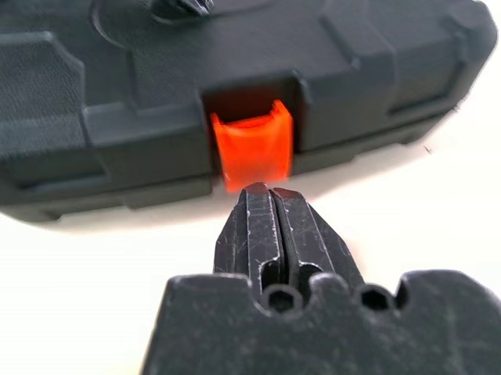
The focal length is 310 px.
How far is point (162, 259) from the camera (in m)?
0.13
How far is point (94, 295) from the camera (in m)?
0.13
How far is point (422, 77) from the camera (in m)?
0.11
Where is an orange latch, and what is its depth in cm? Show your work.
Pixel: (254, 146)
Edge pixels: (219, 153), (292, 138)
Size in pixels = √((292 − 219)² + (153 − 138)²) = 75 px
Physical size ≈ 2.8 cm
Depth = focal length × physical size ÷ size in pixels = 310 × 2.8 ÷ 75 = 11.6 cm
